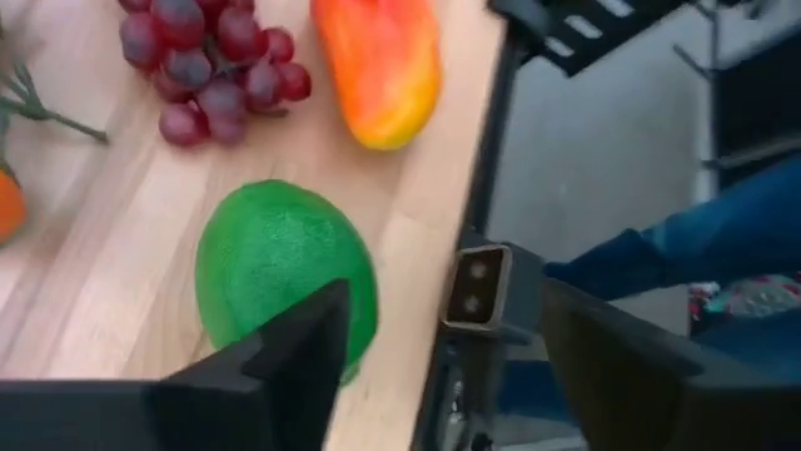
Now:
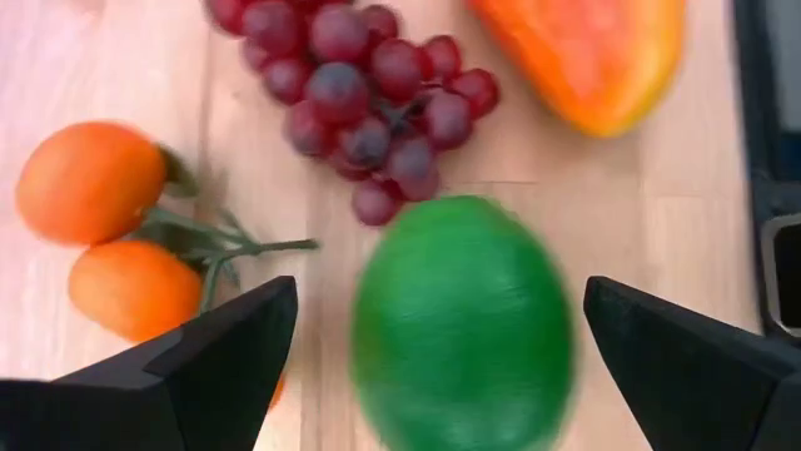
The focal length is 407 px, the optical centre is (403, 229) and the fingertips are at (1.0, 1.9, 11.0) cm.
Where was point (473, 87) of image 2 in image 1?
[292, 73]
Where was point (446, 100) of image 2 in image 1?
[265, 70]
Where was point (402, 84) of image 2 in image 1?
[237, 46]
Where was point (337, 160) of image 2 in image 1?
[160, 77]
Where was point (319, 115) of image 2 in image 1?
[156, 28]
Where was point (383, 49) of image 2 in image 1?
[232, 12]
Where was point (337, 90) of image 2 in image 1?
[179, 13]
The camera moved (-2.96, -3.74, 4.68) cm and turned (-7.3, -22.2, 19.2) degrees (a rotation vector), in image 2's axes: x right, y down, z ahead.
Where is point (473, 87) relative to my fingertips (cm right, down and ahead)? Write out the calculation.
Same point in image 1: (292, 73)
Lens distortion: small
Without the rotation = (292, 73) rotated by (7.3, 22.2, -19.2) degrees = (395, 41)
Parallax in x = 395 − 473 = -78 px
Pixels from centre = 395 − 403 = -8 px
Depth = (focal length × move right − pixels from centre × move ahead) / parallax = (407 × (-2.96) − (-8) × 4.68) / (-78) = (-1204.72 − (-37.44)) / (-78) = -1167.28 / (-78) = 15.0 cm
Right of the camera = (x − centre x) × depth / focal length = (473 − 403) × 15.0 / 407 = 2.6 cm
Down from the camera = (y − centre y) × depth / focal length = (87 − 229) × 15.0 / 407 = -5.2 cm
Offset = (right, down, depth) − fingertips = (2.6, -5.2, 15.0) − (1.0, 1.9, 11.0) = (1.6, -7.1, 4.0) cm
If I closed now, would that point be between the fingertips? no
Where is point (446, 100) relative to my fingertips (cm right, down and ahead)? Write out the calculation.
Same point in image 1: (265, 70)
Lens distortion: small
Without the rotation = (265, 70) rotated by (7.3, 22.2, -19.2) degrees = (371, 51)
Parallax in x = 371 − 446 = -75 px
Pixels from centre = 371 − 403 = -32 px
Depth = (focal length × move right − pixels from centre × move ahead) / parallax = (407 × (-2.96) − (-32) × 4.68) / (-75) = (-1204.72 − (-149.76)) / (-75) = -1054.96 / (-75) = 14.1 cm
Right of the camera = (x − centre x) × depth / focal length = (446 − 403) × 14.1 / 407 = 1.5 cm
Down from the camera = (y − centre y) × depth / focal length = (100 − 229) × 14.1 / 407 = -4.5 cm
Offset = (right, down, depth) − fingertips = (1.5, -4.5, 14.1) − (1.0, 1.9, 11.0) = (0.5, -6.4, 3.1) cm
If I closed now, would that point be between the fingertips? no
